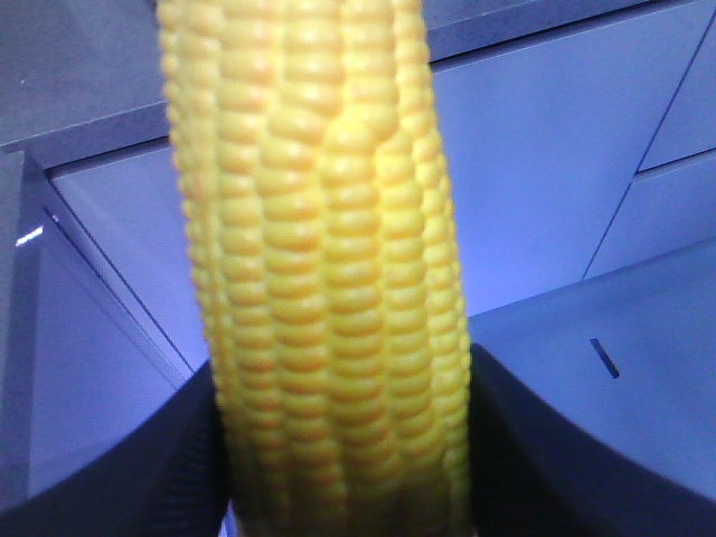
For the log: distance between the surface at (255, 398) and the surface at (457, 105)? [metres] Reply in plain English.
The segment joining the surface at (255, 398) and the surface at (457, 105) has a length of 0.602 m.

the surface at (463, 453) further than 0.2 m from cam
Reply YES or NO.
NO

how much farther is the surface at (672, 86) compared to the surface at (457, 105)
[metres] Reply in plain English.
Compared with the surface at (457, 105), the surface at (672, 86) is farther from the lens by 0.097 m.

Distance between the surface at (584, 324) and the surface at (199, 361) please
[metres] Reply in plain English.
The surface at (199, 361) lies at a distance from the surface at (584, 324) of about 0.865 m.

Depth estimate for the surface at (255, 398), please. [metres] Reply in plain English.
The surface at (255, 398) sits 0.085 m from the camera.

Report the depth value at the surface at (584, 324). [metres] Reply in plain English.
The surface at (584, 324) is at a depth of 1.271 m.

